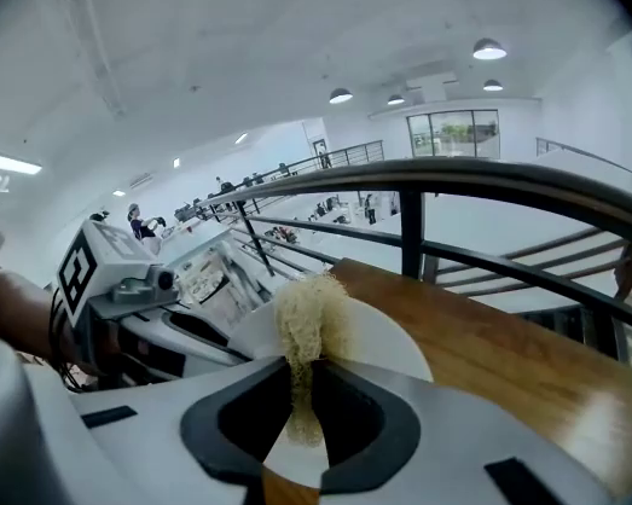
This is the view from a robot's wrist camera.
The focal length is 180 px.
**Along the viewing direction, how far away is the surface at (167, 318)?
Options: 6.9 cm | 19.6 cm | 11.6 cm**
11.6 cm

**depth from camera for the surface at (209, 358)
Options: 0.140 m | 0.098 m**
0.098 m

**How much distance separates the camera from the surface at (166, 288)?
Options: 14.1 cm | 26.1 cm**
14.1 cm

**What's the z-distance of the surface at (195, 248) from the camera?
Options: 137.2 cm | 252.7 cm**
137.2 cm

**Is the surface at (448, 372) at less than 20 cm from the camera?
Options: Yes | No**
No

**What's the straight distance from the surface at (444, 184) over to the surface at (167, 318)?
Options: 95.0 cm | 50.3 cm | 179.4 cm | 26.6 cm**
50.3 cm

